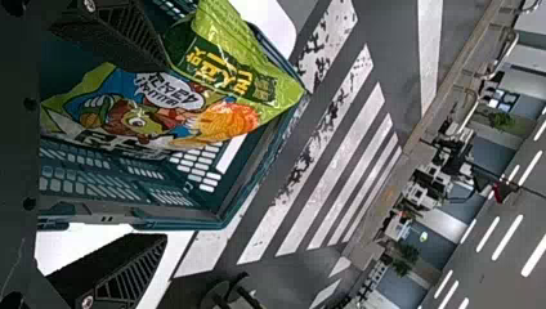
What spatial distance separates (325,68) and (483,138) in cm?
1312.5

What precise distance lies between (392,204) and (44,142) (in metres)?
7.315

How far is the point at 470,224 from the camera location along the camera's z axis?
37.798 feet

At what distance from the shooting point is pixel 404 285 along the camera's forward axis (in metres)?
12.151

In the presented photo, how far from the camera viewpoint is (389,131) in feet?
14.124

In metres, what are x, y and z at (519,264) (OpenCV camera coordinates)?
(4.454, 2.018, 5.009)

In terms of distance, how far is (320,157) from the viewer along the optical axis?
278.0 centimetres

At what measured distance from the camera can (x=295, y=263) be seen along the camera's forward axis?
3.818 meters

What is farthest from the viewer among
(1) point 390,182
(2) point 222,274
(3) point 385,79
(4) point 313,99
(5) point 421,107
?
(1) point 390,182

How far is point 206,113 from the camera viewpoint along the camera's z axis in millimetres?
250

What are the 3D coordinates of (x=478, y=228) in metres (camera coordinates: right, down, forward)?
(7.382, 2.717, 9.951)

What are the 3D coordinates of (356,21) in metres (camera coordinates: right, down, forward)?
(0.624, -0.996, 2.093)

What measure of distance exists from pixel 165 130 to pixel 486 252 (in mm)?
9431

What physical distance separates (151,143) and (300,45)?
163.1cm

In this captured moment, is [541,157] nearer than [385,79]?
No

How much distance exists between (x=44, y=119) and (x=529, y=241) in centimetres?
728.8

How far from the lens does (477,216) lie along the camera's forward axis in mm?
11457

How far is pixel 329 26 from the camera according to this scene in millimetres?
1874

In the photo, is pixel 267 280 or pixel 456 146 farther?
pixel 456 146

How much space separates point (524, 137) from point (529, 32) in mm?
4028

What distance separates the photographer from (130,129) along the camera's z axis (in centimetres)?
25.7

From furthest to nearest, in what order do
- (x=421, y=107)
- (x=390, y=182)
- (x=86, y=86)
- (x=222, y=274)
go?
1. (x=390, y=182)
2. (x=421, y=107)
3. (x=222, y=274)
4. (x=86, y=86)

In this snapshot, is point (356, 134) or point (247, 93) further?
point (356, 134)
